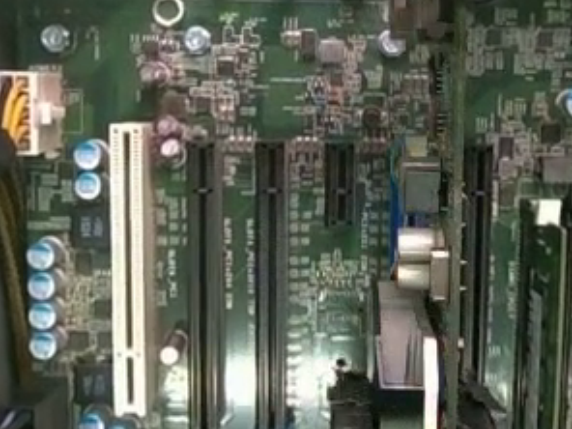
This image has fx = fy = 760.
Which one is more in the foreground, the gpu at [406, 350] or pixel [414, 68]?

The gpu at [406, 350].

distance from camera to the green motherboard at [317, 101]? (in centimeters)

22.8 cm.

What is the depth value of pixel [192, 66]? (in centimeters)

22.9 cm.

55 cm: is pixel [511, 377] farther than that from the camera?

No.

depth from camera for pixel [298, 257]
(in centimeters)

23.6 cm.

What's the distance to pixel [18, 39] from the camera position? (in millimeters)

231 mm.

